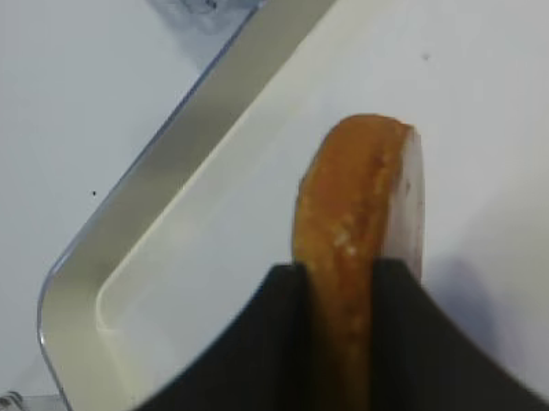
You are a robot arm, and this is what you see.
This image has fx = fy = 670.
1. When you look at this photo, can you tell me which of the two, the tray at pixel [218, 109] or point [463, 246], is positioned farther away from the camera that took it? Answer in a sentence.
I think the tray at pixel [218, 109].
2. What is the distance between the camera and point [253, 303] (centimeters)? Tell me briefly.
Around 10.1 centimetres.
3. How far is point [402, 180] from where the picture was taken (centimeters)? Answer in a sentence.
I'd say 13.5 centimetres.
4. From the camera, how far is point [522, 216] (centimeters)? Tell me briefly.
Approximately 22.1 centimetres.
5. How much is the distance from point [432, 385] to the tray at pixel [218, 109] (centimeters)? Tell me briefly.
22.4 centimetres
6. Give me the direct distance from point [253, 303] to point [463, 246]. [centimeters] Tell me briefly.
Just about 14.9 centimetres.
